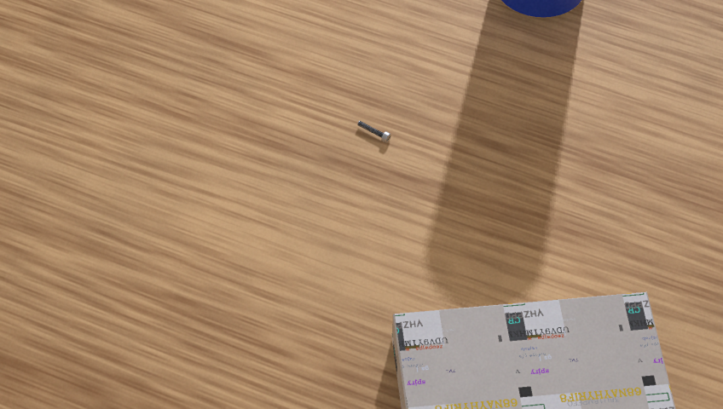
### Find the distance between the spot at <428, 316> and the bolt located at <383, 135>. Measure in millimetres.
127

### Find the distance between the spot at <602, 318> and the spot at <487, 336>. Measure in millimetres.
57

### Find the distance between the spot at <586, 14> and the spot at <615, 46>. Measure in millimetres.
28

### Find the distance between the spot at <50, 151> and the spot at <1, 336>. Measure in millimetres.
115

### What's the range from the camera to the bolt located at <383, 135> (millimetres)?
878

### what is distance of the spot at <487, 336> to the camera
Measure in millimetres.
784

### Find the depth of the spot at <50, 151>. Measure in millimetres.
876

